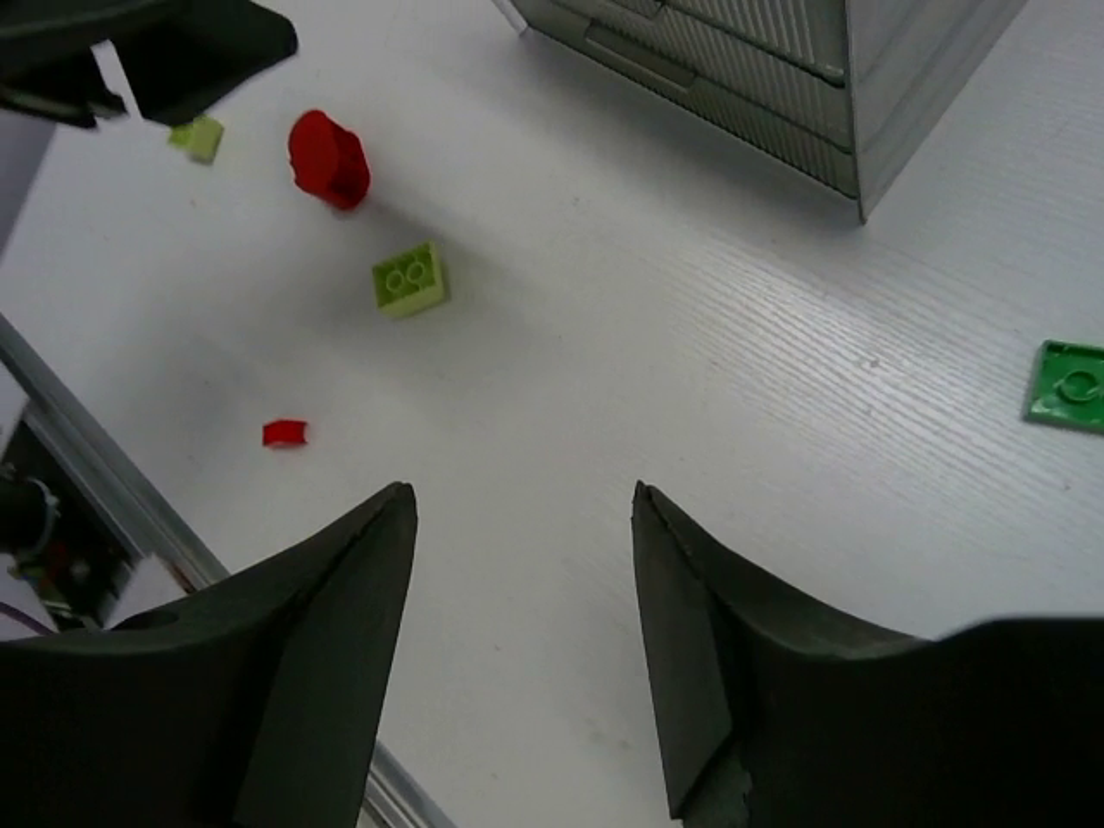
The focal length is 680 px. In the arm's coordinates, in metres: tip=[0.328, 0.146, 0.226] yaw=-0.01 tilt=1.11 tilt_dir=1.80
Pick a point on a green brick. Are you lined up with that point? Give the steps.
Green brick: pixel (407, 280)
Going straight down, the gripper lands at: (725, 524)
Error right in the image ≈ -0.186 m
Error up in the image ≈ 0.152 m
Image right, in the arm's axes = (cos(yaw), sin(yaw)) = (cos(-0.01), sin(-0.01)) = (1.000, -0.010)
Image up, in the arm's axes = (-sin(yaw), cos(yaw)) = (0.010, 1.000)
Move = error right * image right + error up * image up = -0.186 * (1.000, -0.010) + 0.152 * (0.010, 1.000) = (-0.184, 0.154) m
Goal = tip + move = (0.328, 0.146) + (-0.184, 0.154) = (0.144, 0.300) m
Length of the move = sqrt((-0.184)^2 + 0.154^2) = 0.240 m
Lined up (within 0.02 m)? 0.240 >= 0.02, so no
